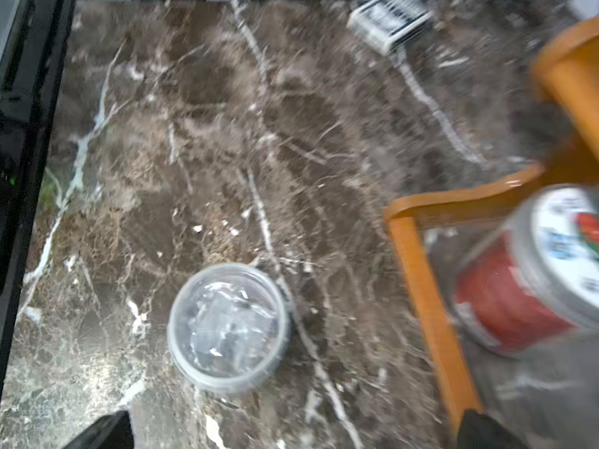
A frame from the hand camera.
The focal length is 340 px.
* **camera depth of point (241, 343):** 19.2 centimeters
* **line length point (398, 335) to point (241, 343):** 13.4 centimeters
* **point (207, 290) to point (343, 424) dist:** 12.9 centimeters
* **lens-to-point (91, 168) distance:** 30.3 centimeters
